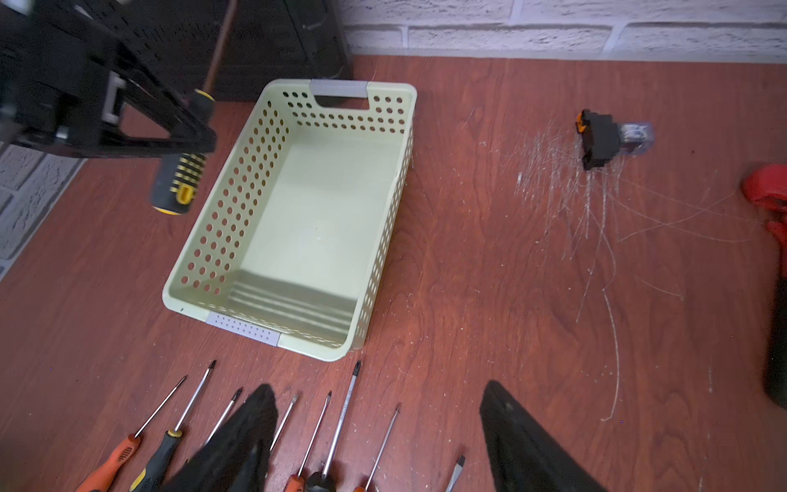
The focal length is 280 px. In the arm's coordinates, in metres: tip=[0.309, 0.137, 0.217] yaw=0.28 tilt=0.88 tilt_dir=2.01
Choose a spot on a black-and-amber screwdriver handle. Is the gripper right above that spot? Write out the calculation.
Black-and-amber screwdriver handle: pixel (181, 168)
Going straight down, the gripper lands at: (423, 380)
Offset right in the picture ≈ -0.184 m
Offset up in the picture ≈ 0.153 m
Picture right, in the arm's axes = (cos(yaw), sin(yaw)) = (cos(0.28), sin(0.28)) = (0.961, 0.276)
Picture up, in the arm's axes = (-sin(yaw), cos(yaw)) = (-0.276, 0.961)
Move = offset right × picture right + offset up × picture up = -0.184 × (0.961, 0.276) + 0.153 × (-0.276, 0.961) = (-0.219, 0.096) m
Goal = tip + move = (0.309, 0.137) + (-0.219, 0.096) = (0.090, 0.233) m
Length of the move = √((-0.219)² + 0.096²) = 0.239 m
Lined up (within 0.02 m)? 0.239 ≥ 0.02, so no
